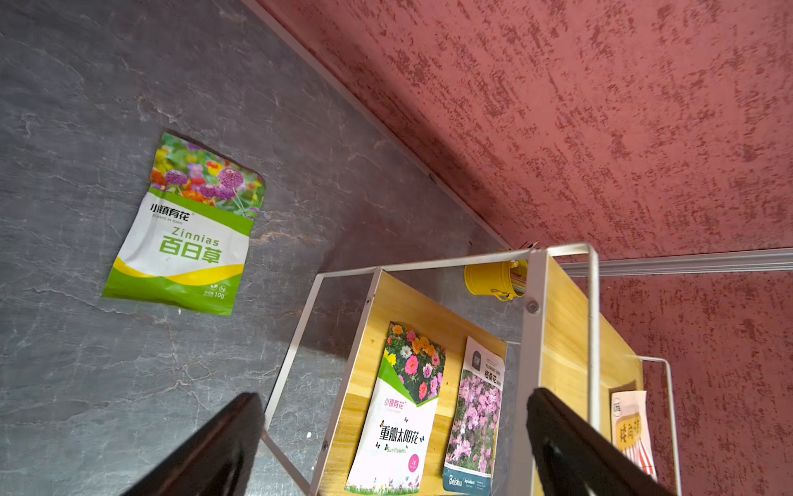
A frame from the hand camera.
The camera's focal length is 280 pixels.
Input: In the gripper frame, where vertically is the white sunflower bag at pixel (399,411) compared with the gripper's line of pointing?
A: up: 19.2 cm
B: down: 19.2 cm
Output: B
